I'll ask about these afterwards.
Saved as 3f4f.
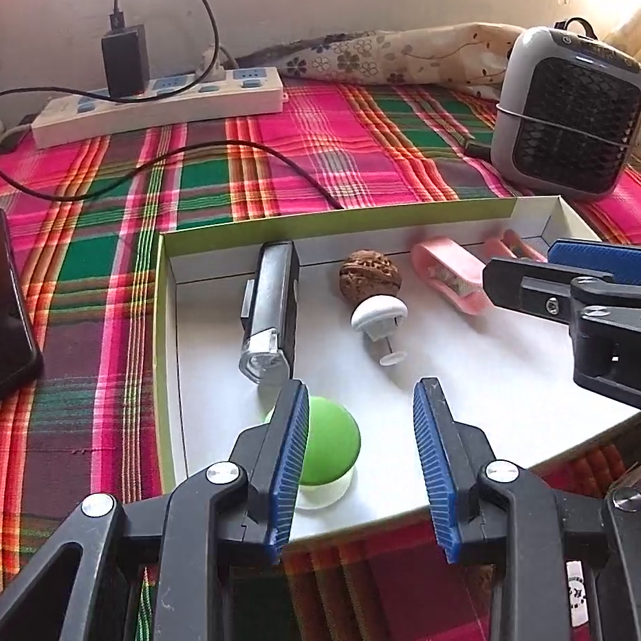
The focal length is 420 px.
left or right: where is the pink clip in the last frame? right
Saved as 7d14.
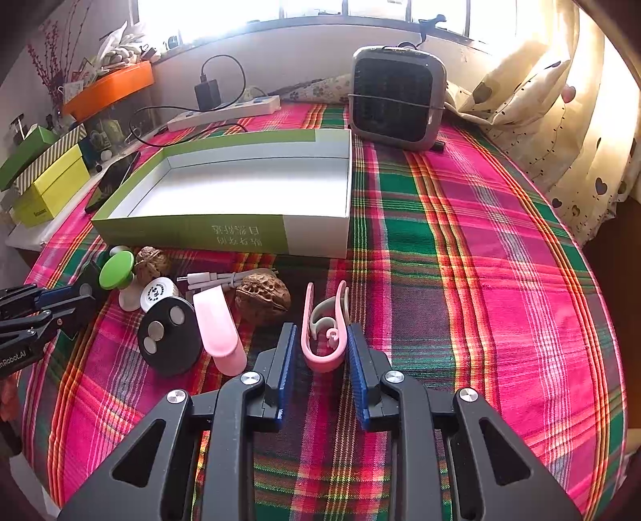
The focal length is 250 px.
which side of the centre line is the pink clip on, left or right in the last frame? left
